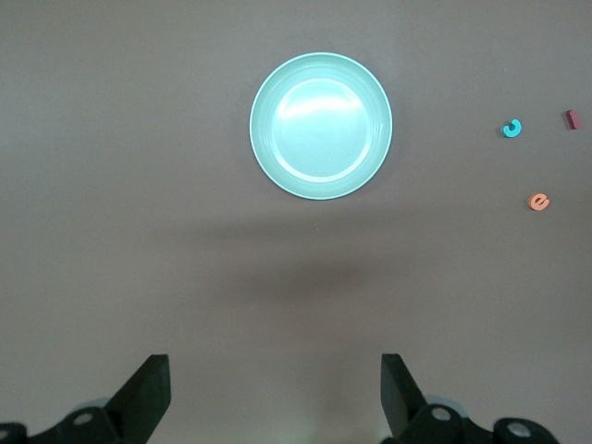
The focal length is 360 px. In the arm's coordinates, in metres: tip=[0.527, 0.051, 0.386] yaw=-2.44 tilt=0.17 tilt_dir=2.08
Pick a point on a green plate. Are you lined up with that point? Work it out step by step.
Green plate: pixel (320, 126)
Where the gripper would land: (300, 201)
Gap right in the image ~ 0.030 m
Gap up in the image ~ 0.108 m
Image right, in the arm's axes = (cos(yaw), sin(yaw)) = (cos(-2.44), sin(-2.44)) = (-0.764, -0.645)
Image up, in the arm's axes = (-sin(yaw), cos(yaw)) = (0.645, -0.764)
Move = gap right * image right + gap up * image up = 0.030 * (-0.764, -0.645) + 0.108 * (0.645, -0.764) = (0.047, -0.102) m
New position = tip + move = (0.527, 0.051) + (0.047, -0.102) = (0.574, -0.051) m
Length of the move = sqrt(0.047**2 + (-0.102)**2) = 0.112 m
Lined up (within 0.02 m)? 0.112 >= 0.02, so no
